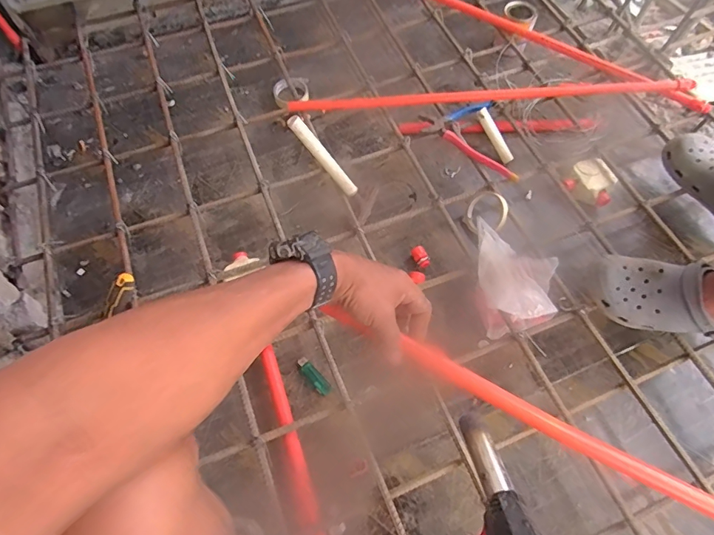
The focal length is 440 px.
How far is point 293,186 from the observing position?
0.956 m

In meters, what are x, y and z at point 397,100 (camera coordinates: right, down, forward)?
(0.090, -0.371, 0.974)

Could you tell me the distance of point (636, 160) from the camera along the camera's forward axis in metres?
1.064

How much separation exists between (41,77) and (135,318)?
1.117 metres

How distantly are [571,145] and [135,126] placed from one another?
1015mm

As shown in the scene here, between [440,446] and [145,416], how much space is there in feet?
1.920

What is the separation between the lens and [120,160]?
94.4 centimetres

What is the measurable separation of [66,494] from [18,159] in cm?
99.8

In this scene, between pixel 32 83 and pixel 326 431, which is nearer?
pixel 326 431

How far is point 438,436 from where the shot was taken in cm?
74.3

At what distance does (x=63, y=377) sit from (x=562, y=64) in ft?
4.143

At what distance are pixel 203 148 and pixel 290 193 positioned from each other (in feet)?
0.788

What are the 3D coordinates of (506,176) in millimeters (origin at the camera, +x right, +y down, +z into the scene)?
(317, -192, 928)

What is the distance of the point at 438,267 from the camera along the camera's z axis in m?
0.915

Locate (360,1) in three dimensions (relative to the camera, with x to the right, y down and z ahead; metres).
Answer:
(0.009, -0.725, 1.195)

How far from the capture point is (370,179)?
983 millimetres

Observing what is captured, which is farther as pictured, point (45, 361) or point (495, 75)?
point (495, 75)

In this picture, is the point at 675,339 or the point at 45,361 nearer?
the point at 45,361

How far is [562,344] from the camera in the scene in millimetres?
828

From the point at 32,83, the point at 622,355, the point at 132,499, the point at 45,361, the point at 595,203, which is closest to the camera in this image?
the point at 45,361

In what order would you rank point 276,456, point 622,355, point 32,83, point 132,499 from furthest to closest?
point 32,83
point 622,355
point 276,456
point 132,499

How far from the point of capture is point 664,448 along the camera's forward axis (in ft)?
2.433

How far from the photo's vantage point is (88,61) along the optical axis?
41.30 inches
